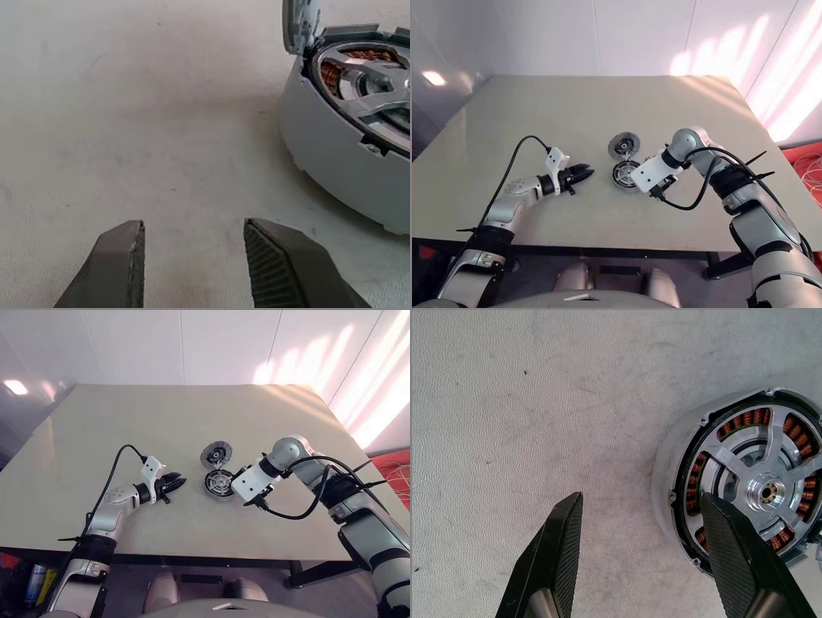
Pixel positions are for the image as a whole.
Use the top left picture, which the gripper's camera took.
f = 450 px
Prompt: Tell me by how much pixel (380, 143) is farther from the camera than pixel (31, 248). In mm, please. Tell me briefly.
Response: My estimate is 27 mm.

Prompt: Which one is closer up, pixel (396, 256) or pixel (376, 37)? Tell me briefly.
Response: Pixel (396, 256) is closest.

Prompt: For the log: distance between pixel (376, 37) and pixel (380, 143)? In mm, please. Tell me briefly.
Response: Roughly 68 mm.

Prompt: What's the range from the camera to pixel (313, 39)? In mm, please. Tell me briefly.
Response: 169 mm or so.

Prompt: How far would I have to move to get from pixel (313, 39) to pixel (31, 248) in a straight line? In mm, please. Tell me briefly.
Response: 120 mm or so.

Prompt: Which is nearest the camera out of pixel (359, 96) and pixel (201, 96)? Tell me briefly.
Response: Pixel (359, 96), it seems.

